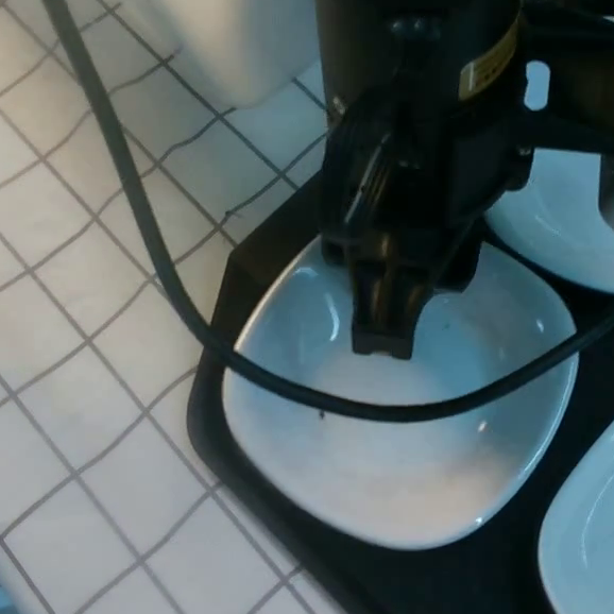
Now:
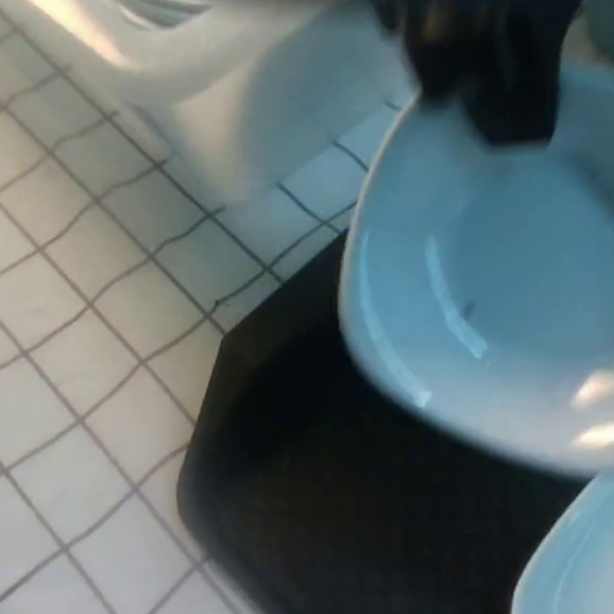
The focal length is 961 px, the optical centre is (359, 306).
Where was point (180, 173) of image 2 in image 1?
[185, 70]
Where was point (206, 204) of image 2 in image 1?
[215, 104]
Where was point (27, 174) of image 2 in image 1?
[26, 77]
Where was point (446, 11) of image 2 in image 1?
moved
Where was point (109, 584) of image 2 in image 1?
[121, 512]
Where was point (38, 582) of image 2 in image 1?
[49, 509]
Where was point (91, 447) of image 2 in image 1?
[100, 369]
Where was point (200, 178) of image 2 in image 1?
[205, 76]
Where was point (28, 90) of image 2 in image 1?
out of view
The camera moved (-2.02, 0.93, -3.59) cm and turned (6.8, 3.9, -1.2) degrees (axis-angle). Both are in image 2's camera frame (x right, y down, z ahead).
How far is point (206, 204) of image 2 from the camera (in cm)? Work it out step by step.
Same point in image 1: (215, 104)
Lens distortion: small
Corrected for the turn = (215, 104) rotated by (-6.8, -3.9, 1.2) degrees = (154, 215)
Shift in x = 154 - 206 = -52 px
Pixels from centre = 154 - 359 = -205 px
Depth = (focal length * move right - pixels from centre * move ahead) / shift = (961 * (-2.02) - (-205) * (-3.59)) / (-52) = (-1941.22 - 735.95) / (-52) = -2677.17 / (-52) = 51.5 cm
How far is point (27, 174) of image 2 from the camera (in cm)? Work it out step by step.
Same point in image 1: (26, 77)
Lens distortion: small
Corrected for the turn = (26, 77) rotated by (-6.8, -3.9, 1.2) degrees = (-37, 183)
Shift in x = -37 - 27 = -64 px
Pixels from centre = -37 - 359 = -396 px
Depth = (focal length * move right - pixels from centre * move ahead) / shift = (961 * (-2.02) - (-396) * (-3.59)) / (-64) = (-1941.22 - 1421.64) / (-64) = -3362.86 / (-64) = 52.5 cm
